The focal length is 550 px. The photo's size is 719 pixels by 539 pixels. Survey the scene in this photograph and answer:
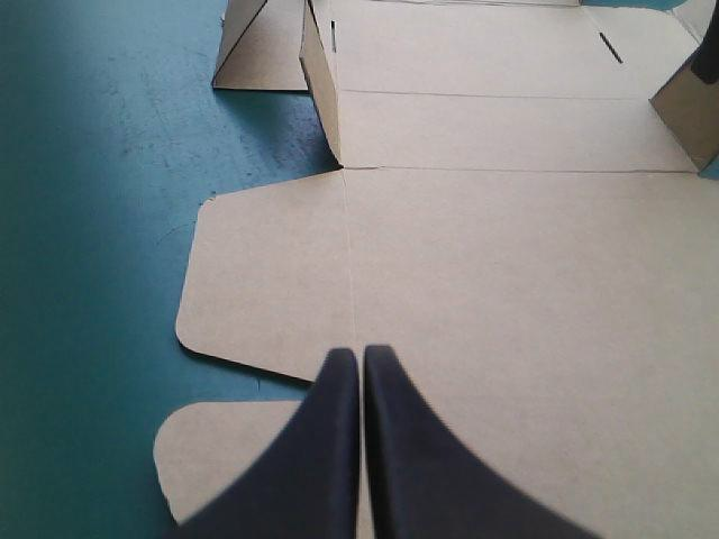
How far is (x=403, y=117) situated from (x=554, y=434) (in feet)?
0.902

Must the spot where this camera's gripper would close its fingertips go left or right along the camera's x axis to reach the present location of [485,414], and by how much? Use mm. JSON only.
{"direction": "right", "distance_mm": 66}

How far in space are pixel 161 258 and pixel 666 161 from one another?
15.22 inches

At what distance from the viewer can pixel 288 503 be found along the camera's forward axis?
65mm

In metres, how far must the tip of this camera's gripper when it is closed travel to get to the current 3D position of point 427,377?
0.191

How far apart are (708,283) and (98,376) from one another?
1.212ft

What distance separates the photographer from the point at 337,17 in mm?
570

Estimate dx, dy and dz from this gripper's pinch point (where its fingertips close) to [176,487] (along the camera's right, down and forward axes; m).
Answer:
(-0.083, 0.082, 0.138)

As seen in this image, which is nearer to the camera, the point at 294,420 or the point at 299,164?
the point at 294,420

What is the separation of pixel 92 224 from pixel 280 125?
0.160 m

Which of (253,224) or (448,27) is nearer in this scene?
(253,224)

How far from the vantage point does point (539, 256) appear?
14.44 inches

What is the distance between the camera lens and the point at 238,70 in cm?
49.4

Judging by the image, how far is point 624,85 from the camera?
0.514 m

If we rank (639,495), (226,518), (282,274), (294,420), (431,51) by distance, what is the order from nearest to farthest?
(226,518) < (294,420) < (639,495) < (282,274) < (431,51)

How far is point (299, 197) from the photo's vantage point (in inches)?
15.39

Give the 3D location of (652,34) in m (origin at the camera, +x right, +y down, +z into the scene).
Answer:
(0.309, -0.217, 0.585)

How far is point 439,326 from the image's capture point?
1.067 feet

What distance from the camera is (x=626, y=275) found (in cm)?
36.0

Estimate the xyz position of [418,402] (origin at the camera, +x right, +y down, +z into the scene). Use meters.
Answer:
(0.010, 0.027, 0.092)

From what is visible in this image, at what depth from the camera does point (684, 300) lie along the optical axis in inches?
13.78

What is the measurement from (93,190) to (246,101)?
14.5 cm

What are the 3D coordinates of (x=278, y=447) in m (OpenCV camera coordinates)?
(-0.011, 0.029, 0.080)

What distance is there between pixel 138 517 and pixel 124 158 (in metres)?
0.251

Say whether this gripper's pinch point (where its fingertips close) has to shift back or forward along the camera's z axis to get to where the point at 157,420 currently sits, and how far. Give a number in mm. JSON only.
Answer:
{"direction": "forward", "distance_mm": 158}

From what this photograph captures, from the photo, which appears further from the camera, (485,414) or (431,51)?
(431,51)

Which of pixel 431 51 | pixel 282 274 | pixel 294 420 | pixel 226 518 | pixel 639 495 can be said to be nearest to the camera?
pixel 226 518
